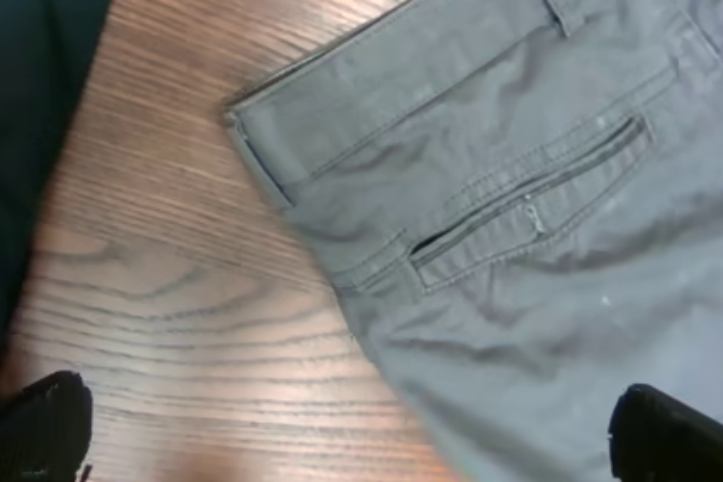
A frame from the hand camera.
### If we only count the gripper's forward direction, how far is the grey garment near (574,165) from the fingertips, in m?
0.179

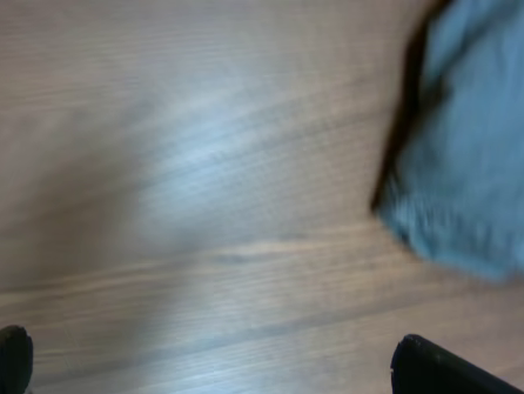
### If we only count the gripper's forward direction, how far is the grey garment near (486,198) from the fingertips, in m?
0.206

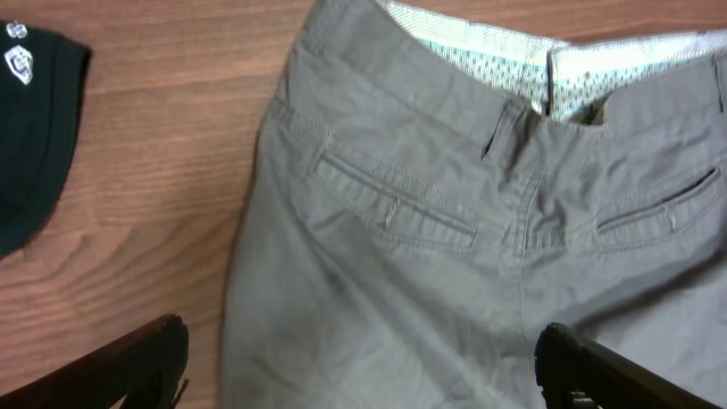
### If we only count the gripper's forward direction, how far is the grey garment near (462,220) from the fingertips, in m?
0.179

